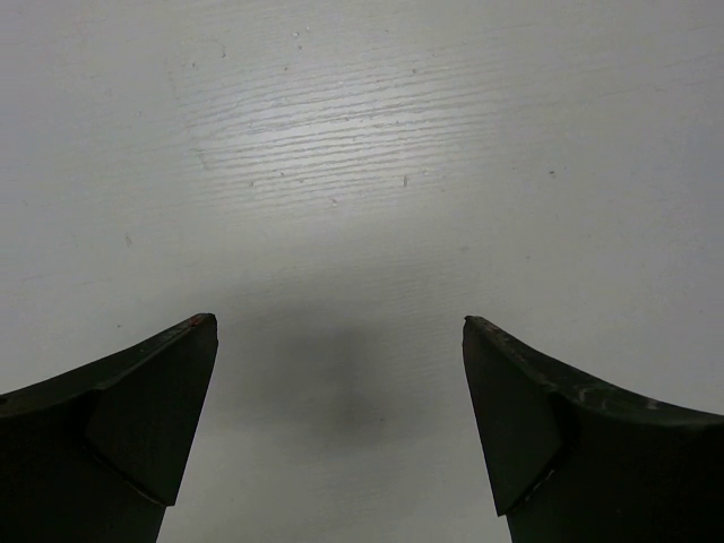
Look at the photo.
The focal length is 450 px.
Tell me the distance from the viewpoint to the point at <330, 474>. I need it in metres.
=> The camera is 0.288 m from the point at <330, 474>.
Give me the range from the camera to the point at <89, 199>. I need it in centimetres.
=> Estimated at 25.4 cm.
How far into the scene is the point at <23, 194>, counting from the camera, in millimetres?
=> Close to 252 mm.
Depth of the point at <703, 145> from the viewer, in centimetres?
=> That's 27.1 cm.
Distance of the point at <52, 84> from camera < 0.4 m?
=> yes
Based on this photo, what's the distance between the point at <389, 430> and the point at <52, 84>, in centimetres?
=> That's roughly 28.4 cm.
